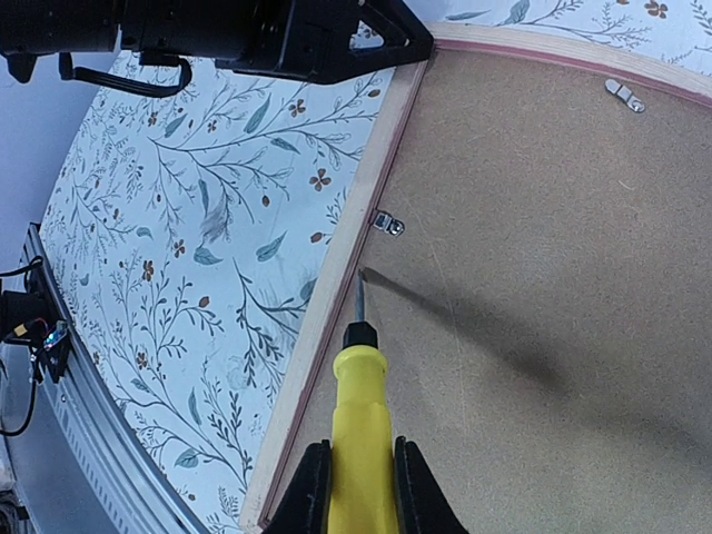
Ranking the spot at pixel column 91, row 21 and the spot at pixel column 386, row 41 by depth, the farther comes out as the spot at pixel column 386, row 41.
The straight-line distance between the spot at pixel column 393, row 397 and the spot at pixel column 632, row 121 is one hundred seventy-nine millimetres.
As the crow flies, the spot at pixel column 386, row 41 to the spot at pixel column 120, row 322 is three hundred sixteen millimetres.
